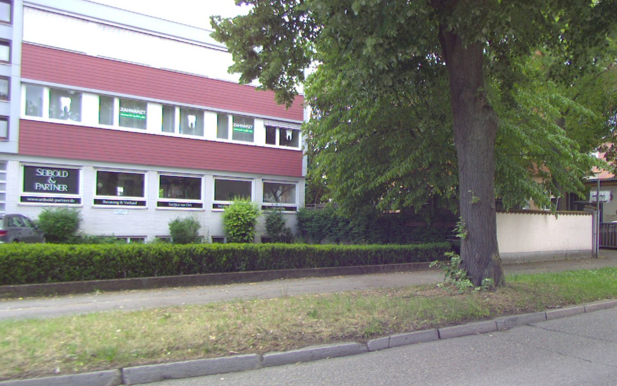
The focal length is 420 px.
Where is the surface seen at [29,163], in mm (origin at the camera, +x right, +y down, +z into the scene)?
(-11646, -1153, 18278)

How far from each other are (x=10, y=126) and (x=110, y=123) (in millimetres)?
3623

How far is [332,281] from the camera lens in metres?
8.62

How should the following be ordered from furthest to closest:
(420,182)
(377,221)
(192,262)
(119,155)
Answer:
(119,155), (377,221), (420,182), (192,262)

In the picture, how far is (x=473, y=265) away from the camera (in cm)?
763

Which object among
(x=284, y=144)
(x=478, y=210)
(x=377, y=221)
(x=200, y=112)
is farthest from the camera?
(x=284, y=144)

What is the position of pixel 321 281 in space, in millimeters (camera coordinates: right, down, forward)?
(281, 1746, 8643)

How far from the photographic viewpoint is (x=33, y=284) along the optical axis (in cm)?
784

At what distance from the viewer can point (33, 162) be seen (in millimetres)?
18421

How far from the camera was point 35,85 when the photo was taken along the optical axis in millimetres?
18680

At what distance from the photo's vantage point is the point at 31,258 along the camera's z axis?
314 inches

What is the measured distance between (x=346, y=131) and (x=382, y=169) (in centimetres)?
172

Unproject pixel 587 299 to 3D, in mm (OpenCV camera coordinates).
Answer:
(5116, 1867, 7496)

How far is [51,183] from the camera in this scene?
18589mm

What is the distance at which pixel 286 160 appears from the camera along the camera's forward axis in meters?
23.6

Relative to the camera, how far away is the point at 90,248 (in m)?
8.40

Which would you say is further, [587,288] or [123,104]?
[123,104]

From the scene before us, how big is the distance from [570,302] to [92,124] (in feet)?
62.5

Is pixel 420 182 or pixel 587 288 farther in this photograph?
pixel 420 182

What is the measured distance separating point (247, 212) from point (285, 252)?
10919mm

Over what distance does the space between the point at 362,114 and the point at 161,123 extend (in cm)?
1080

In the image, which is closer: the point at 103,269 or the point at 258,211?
the point at 103,269

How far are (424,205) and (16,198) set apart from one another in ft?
53.5
